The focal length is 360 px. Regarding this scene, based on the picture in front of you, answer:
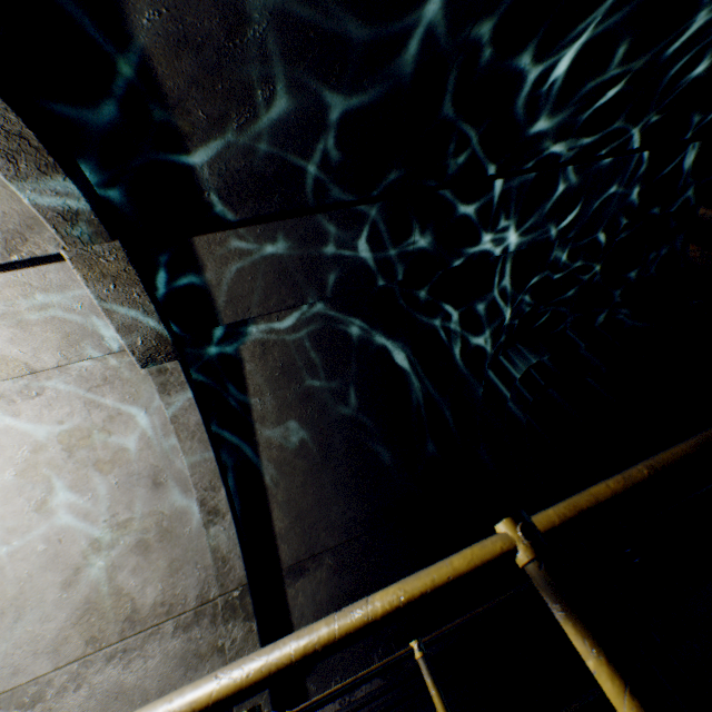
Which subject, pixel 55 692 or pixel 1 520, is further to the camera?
pixel 1 520

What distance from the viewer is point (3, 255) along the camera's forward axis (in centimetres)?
225

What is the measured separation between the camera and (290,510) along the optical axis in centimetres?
355

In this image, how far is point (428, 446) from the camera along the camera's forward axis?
156 inches

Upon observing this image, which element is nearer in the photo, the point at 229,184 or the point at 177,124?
the point at 177,124

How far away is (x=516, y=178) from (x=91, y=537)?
198 inches

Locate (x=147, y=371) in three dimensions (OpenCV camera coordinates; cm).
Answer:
(-172, 12, 294)

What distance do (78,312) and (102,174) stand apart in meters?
1.03

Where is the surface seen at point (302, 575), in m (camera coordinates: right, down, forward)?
(-0.50, 2.04, 3.31)

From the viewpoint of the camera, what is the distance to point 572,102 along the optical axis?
9.48 feet

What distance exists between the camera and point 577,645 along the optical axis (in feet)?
1.80

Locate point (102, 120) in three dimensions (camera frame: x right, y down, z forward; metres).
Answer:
(-1.29, -1.20, 1.81)

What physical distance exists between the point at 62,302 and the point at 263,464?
2.15 metres

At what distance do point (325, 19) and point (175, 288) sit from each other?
1934mm

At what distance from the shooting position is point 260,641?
285 cm

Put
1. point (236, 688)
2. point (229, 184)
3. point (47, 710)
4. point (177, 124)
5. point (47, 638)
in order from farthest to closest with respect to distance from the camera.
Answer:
point (47, 638) → point (47, 710) → point (229, 184) → point (177, 124) → point (236, 688)

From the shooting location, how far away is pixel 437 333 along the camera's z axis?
13.3 ft

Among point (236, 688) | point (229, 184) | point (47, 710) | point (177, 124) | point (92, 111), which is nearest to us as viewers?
point (236, 688)

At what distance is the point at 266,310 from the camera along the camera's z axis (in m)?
3.16

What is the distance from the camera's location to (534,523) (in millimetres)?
657

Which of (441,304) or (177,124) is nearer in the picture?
(177,124)

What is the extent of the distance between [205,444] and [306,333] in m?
1.39

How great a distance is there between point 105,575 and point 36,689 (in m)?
0.81
